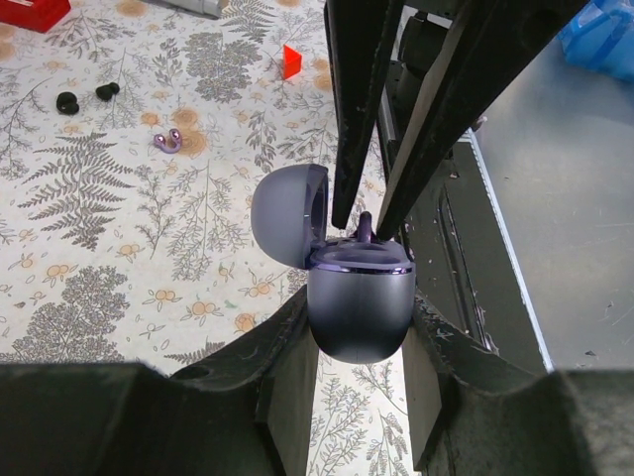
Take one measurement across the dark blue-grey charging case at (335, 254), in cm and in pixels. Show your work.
Actual size ≈ 5.3 cm
Opposite edges: (284, 168), (394, 351)
Size in the image = √((394 − 284)² + (351 − 168)²) = 214 px
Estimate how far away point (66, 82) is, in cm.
50.4
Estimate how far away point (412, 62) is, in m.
0.510
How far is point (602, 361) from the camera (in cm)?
43.9
